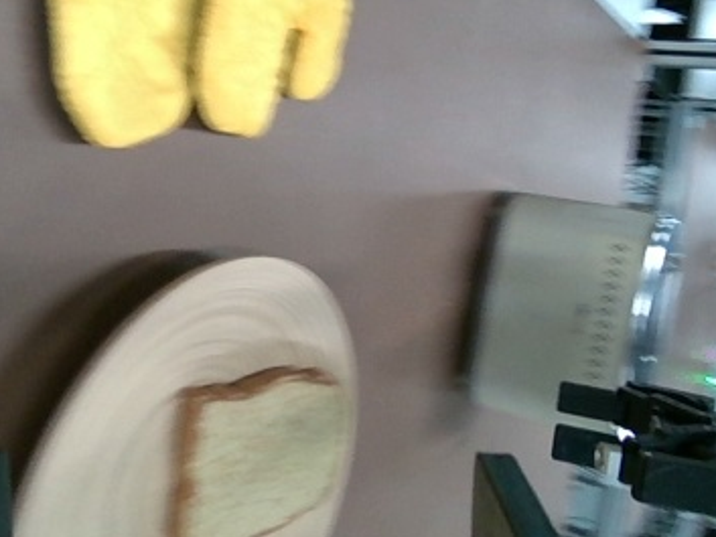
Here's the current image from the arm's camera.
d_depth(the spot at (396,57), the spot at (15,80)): 31.0 cm
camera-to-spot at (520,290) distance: 87.5 cm
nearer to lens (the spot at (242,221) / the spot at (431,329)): The spot at (242,221)
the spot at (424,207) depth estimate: 75.4 cm
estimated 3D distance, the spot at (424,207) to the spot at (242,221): 27.8 cm
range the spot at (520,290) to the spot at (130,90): 58.5 cm
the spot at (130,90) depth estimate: 37.8 cm
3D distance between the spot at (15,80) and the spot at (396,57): 37.3 cm
